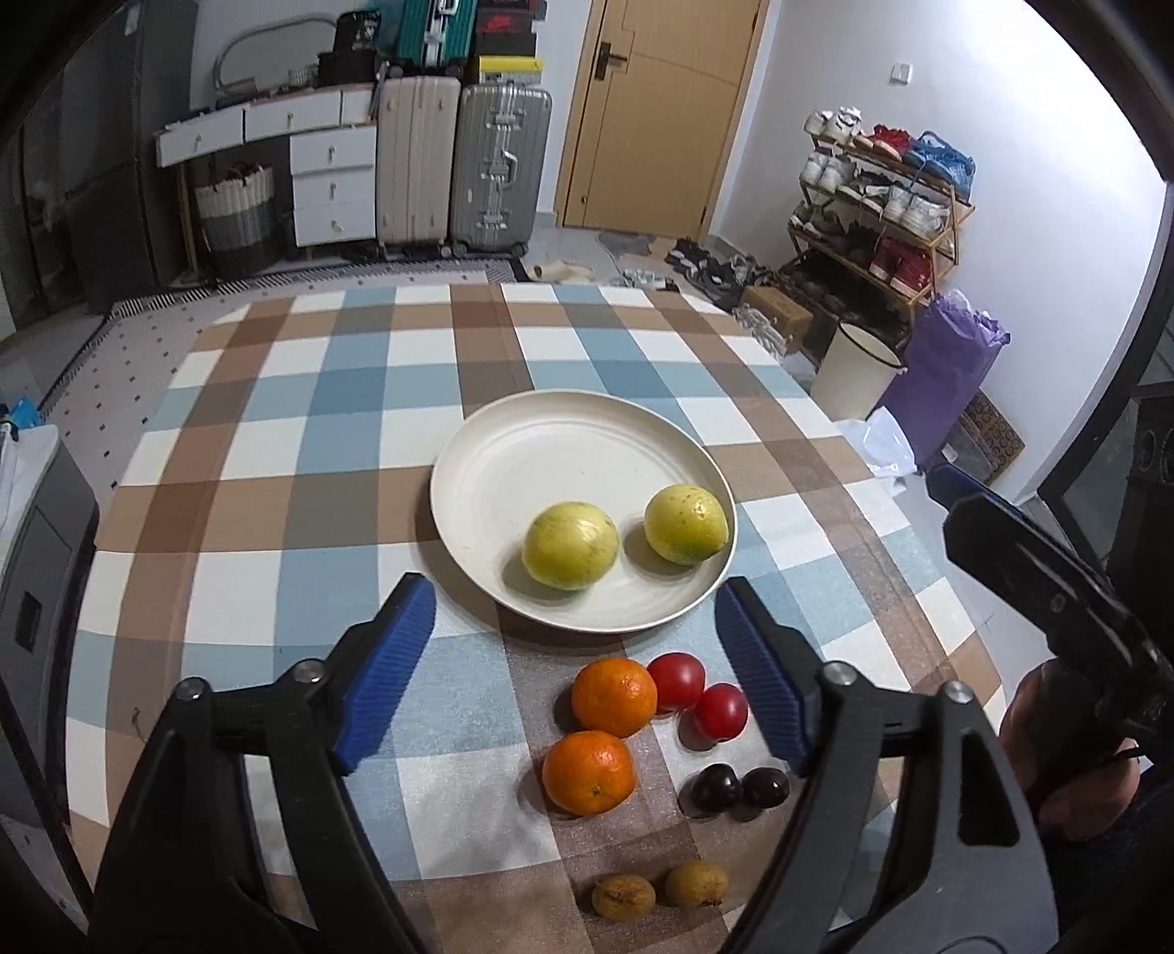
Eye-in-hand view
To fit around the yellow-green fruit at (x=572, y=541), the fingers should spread 5 centimetres.
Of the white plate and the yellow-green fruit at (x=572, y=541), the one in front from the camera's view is the yellow-green fruit.
